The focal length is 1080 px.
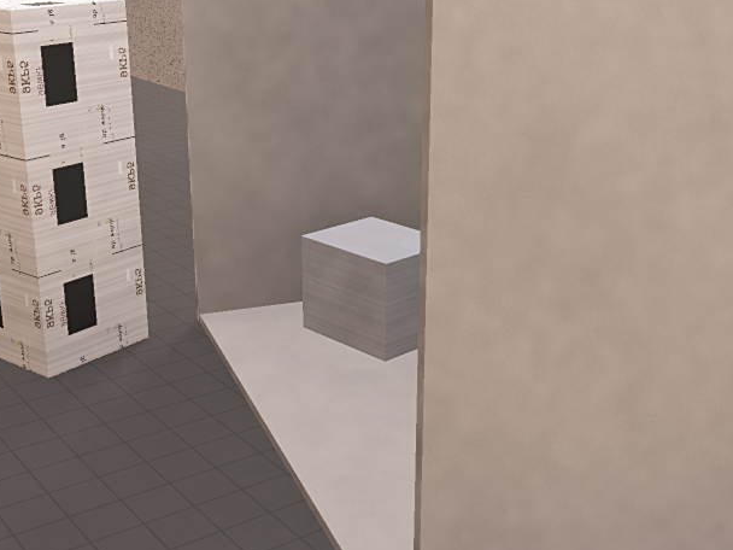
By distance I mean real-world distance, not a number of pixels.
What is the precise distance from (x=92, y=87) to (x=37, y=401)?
0.556 ft

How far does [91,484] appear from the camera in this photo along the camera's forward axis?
0.488m

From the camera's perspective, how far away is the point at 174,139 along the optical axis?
1174mm

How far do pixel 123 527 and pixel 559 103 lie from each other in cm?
26.5

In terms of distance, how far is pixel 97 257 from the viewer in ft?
1.977

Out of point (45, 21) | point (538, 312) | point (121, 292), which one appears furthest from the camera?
point (121, 292)

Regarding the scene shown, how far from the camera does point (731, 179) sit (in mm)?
341

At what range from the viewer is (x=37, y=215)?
56.4 centimetres

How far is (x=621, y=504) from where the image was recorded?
0.369 m

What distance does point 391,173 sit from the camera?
0.686 m

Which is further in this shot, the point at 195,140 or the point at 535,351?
the point at 195,140

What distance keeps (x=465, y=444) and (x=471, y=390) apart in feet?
0.061

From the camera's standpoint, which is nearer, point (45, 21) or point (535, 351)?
point (535, 351)

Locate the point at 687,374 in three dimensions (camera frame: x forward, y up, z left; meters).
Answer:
(0.360, -0.033, -0.107)

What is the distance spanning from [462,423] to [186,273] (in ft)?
1.495

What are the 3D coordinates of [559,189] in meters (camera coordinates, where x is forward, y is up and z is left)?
(0.320, 0.025, -0.057)

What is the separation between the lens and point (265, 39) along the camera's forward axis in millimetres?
631
